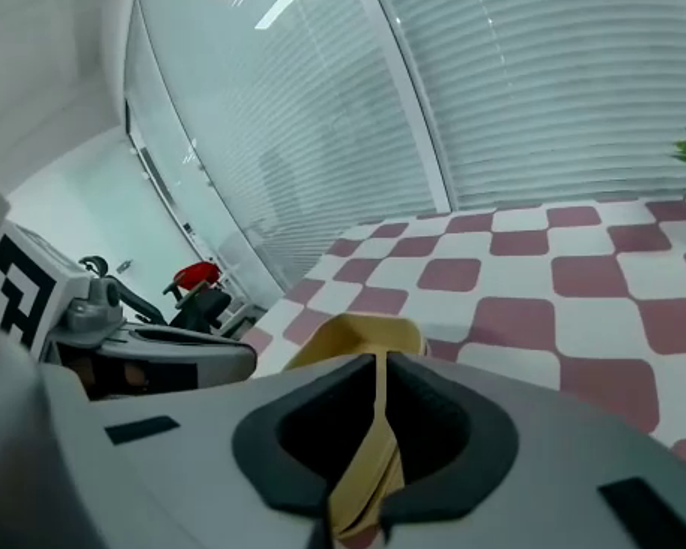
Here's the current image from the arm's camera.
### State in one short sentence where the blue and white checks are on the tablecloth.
The checks on the tablecloth are dull red and white, not blue and white.

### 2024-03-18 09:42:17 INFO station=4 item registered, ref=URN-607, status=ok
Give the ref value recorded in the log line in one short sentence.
The recorded ref value is URN-607.

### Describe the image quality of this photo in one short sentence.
The photo is somewhat soft and blurry, with a cool greenish tint and wide-angle distortion.

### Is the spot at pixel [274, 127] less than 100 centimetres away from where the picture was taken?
yes

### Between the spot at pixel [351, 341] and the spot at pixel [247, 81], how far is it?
75.2 centimetres

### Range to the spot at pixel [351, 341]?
22.6 centimetres

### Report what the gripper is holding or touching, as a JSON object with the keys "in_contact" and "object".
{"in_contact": true, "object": "yellow tray-like item"}

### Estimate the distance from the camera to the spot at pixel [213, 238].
163.4 centimetres

